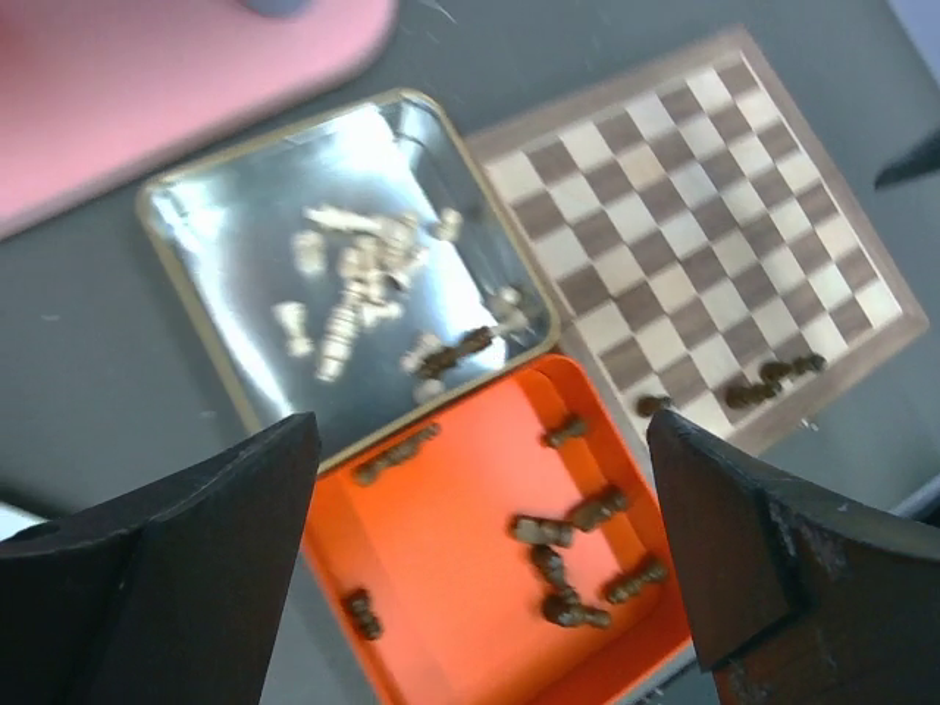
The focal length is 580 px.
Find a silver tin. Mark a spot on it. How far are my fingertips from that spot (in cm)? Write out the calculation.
Where the fingertips would meet: pixel (481, 427), depth: about 14.9 cm
Silver tin: pixel (235, 307), depth: about 35.5 cm
Ahead = object depth - fingertip depth = 35.5 - 14.9 = 20.6 cm
Right of the fingertips: about -15.1 cm
Down from the fingertips: about -4.7 cm
Total distance = sqrt(ahead^2 + right^2 + down^2) = sqrt(20.6^2 + (-15.1)^2 + (-4.7)^2) = 26.0 cm
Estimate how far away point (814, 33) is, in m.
0.517
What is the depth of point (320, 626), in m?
0.335
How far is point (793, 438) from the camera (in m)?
0.429
